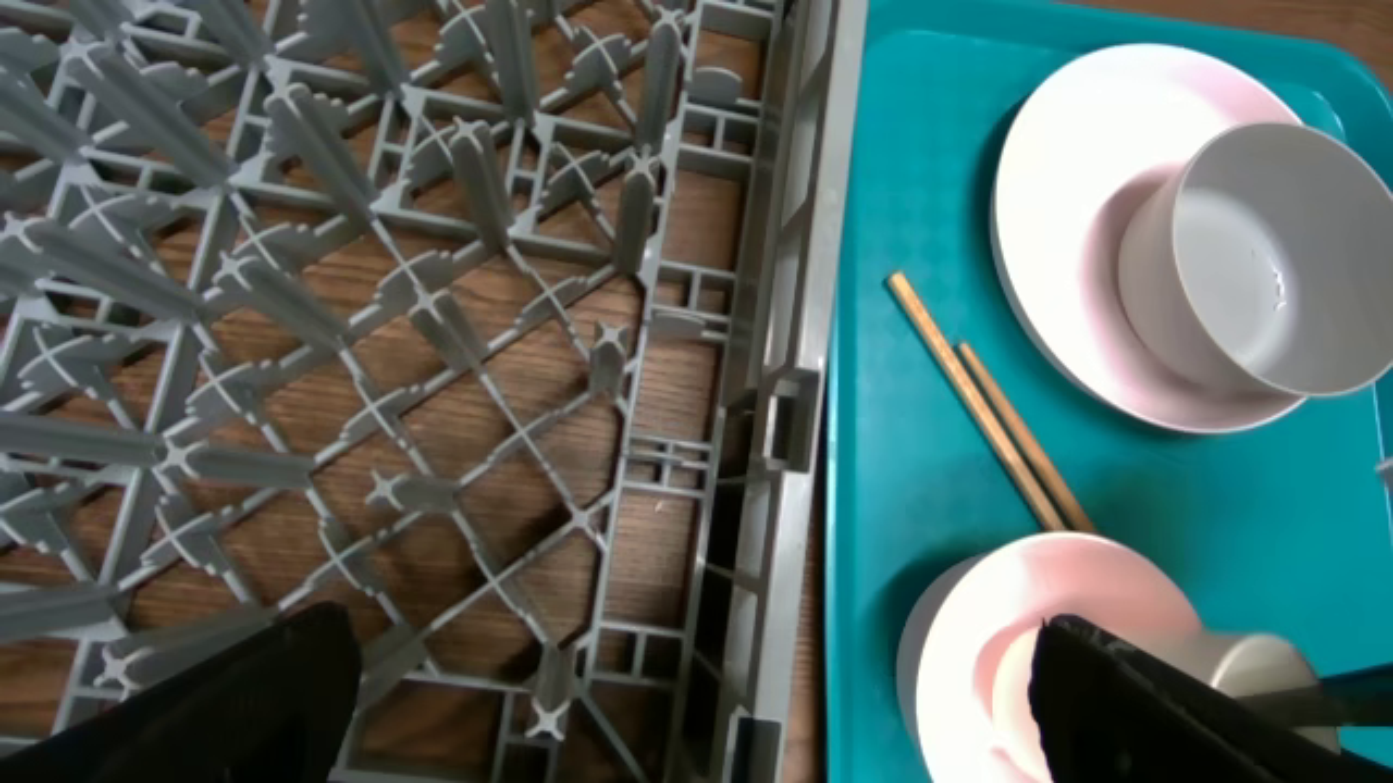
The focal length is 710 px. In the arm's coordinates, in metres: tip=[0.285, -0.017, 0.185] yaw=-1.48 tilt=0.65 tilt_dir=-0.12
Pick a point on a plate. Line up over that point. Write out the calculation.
Plate: at (1119, 118)
Spot straight below the gripper: (619, 560)
Gap right in the image ≈ 0.234 m
Gap up in the image ≈ 0.209 m
Image right, in the arm's axes = (cos(yaw), sin(yaw)) = (cos(-1.48), sin(-1.48)) = (0.091, -0.996)
Image up, in the arm's axes = (-sin(yaw), cos(yaw)) = (0.996, 0.091)
Move = gap right × image right + gap up × image up = 0.234 × (0.091, -0.996) + 0.209 × (0.996, 0.091) = (0.229, -0.214) m
New position = tip + move = (0.285, -0.017) + (0.229, -0.214) = (0.514, -0.231) m
Distance to move = √(0.229² + (-0.214)²) = 0.313 m
Lined up to begin with (within 0.02 m)? 0.313 ≥ 0.02, so no
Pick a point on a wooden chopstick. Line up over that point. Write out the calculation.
Wooden chopstick: at (902, 290)
Spot straight below the gripper: (619, 560)
Gap right in the image ≈ 0.120 m
Gap up in the image ≈ 0.117 m
Image right, in the arm's axes = (cos(yaw), sin(yaw)) = (cos(-1.48), sin(-1.48)) = (0.091, -0.996)
Image up, in the arm's axes = (-sin(yaw), cos(yaw)) = (0.996, 0.091)
Move = gap right × image right + gap up × image up = 0.120 × (0.091, -0.996) + 0.117 × (0.996, 0.091) = (0.127, -0.109) m
New position = tip + move = (0.285, -0.017) + (0.127, -0.109) = (0.412, -0.126) m
Distance to move = √(0.127² + (-0.109)²) = 0.167 m
Lined up to begin with (within 0.02 m)? 0.167 ≥ 0.02, so no
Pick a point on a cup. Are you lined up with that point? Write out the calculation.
Cup: at (1254, 259)
Spot straight below the gripper: (619, 560)
Gap right in the image ≈ 0.302 m
Gap up in the image ≈ 0.142 m
Image right, in the arm's axes = (cos(yaw), sin(yaw)) = (cos(-1.48), sin(-1.48)) = (0.091, -0.996)
Image up, in the arm's axes = (-sin(yaw), cos(yaw)) = (0.996, 0.091)
Move = gap right × image right + gap up × image up = 0.302 × (0.091, -0.996) + 0.142 × (0.996, 0.091) = (0.169, -0.288) m
New position = tip + move = (0.285, -0.017) + (0.169, -0.288) = (0.454, -0.305) m
Distance to move = √(0.169² + (-0.288)²) = 0.334 m
Lined up (within 0.02 m)? 0.334 ≥ 0.02, so no
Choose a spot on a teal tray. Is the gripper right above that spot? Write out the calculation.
Teal tray: at (1250, 510)
Spot straight below the gripper: (619, 560)
Gap right in the image ≈ 0.291 m
Gap up in the image ≈ 0.023 m
Image right, in the arm's axes = (cos(yaw), sin(yaw)) = (cos(-1.48), sin(-1.48)) = (0.091, -0.996)
Image up, in the arm's axes = (-sin(yaw), cos(yaw)) = (0.996, 0.091)
Move = gap right × image right + gap up × image up = 0.291 × (0.091, -0.996) + 0.023 × (0.996, 0.091) = (0.049, -0.288) m
New position = tip + move = (0.285, -0.017) + (0.049, -0.288) = (0.334, -0.305) m
Distance to move = √(0.049² + (-0.288)²) = 0.292 m
Lined up (within 0.02 m)? 0.292 ≥ 0.02, so no
